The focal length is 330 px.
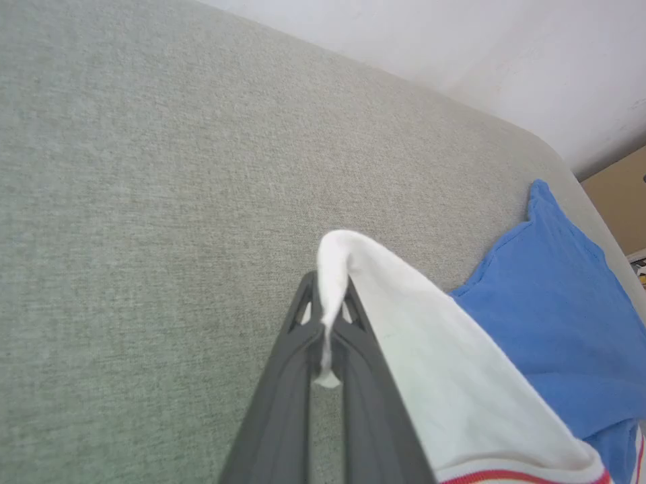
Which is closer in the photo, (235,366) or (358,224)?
(235,366)

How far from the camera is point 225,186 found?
0.168 meters

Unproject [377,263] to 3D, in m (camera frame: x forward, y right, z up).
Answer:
(0.104, 0.017, -0.007)

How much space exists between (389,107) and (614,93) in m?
0.735

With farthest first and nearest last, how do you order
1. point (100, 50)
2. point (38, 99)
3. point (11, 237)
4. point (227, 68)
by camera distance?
point (227, 68)
point (100, 50)
point (38, 99)
point (11, 237)

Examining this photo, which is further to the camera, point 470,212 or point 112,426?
point 470,212

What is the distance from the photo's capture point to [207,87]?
0.660 ft

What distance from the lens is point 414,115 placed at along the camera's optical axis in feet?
1.032

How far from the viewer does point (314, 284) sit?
92 mm

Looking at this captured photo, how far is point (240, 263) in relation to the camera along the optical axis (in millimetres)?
152

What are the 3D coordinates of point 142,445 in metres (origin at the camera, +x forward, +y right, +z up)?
(0.109, -0.058, -0.066)

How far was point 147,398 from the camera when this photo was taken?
115mm

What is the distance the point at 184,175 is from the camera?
160mm

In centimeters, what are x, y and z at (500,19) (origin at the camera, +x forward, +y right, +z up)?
(46.4, 26.4, 33.1)

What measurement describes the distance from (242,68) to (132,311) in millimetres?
178

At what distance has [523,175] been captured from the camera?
38.0 cm

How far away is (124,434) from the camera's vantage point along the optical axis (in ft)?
0.354

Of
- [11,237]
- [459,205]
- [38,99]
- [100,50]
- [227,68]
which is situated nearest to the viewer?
[11,237]

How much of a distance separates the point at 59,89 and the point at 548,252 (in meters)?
0.366

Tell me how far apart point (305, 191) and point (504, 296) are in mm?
155

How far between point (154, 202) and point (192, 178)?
0.073 ft

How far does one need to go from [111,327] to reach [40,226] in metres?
0.046

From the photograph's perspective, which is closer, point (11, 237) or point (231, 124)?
point (11, 237)
